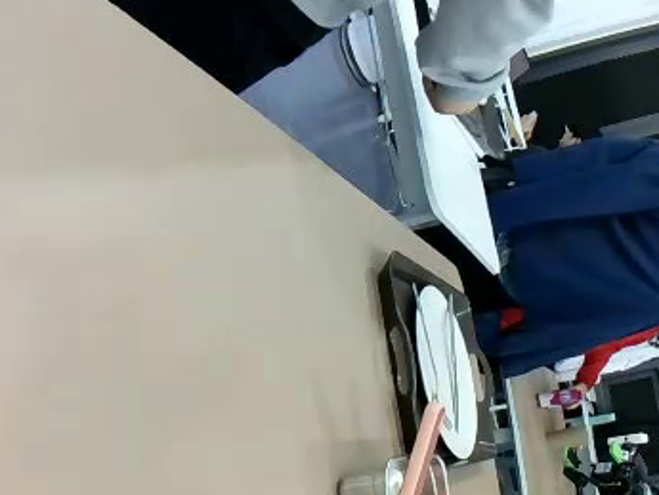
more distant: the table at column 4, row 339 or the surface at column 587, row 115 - The surface at column 587, row 115.
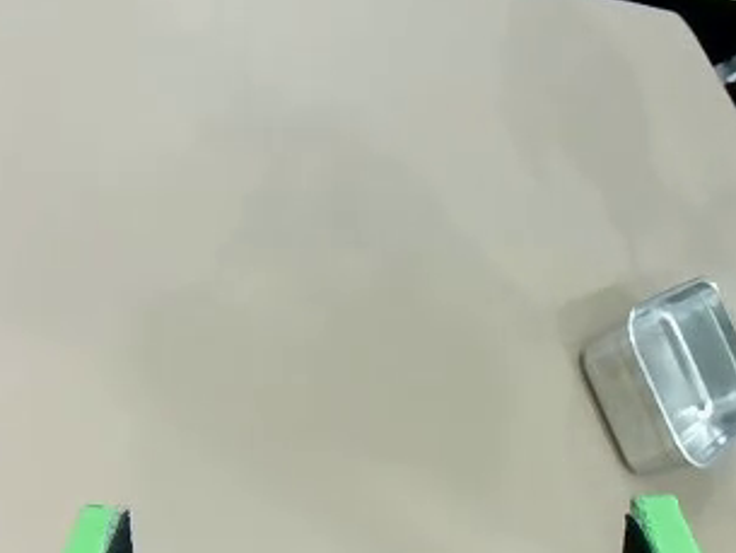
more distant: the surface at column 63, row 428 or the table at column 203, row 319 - The table at column 203, row 319.
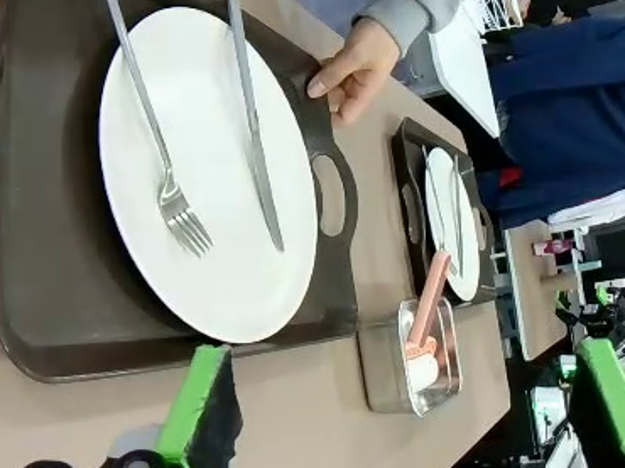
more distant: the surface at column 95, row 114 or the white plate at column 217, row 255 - The white plate at column 217, row 255.
